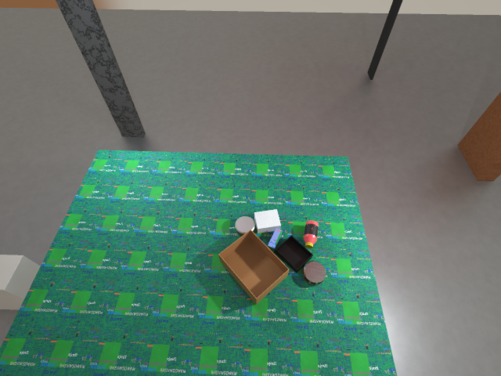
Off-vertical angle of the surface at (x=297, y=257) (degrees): 90
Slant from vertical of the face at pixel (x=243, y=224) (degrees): 90
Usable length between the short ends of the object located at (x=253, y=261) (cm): 21.3
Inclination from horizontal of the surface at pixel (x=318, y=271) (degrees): 0
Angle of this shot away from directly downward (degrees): 37
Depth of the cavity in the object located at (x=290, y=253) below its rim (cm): 3.0
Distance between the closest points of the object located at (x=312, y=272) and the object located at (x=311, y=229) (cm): 5.7
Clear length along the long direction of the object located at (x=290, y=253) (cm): 11.0
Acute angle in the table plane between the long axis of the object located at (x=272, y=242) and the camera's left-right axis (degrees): 64
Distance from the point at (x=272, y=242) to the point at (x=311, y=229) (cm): 16.6
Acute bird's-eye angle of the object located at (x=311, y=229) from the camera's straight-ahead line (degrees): 14
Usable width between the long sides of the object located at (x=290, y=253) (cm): 8.7
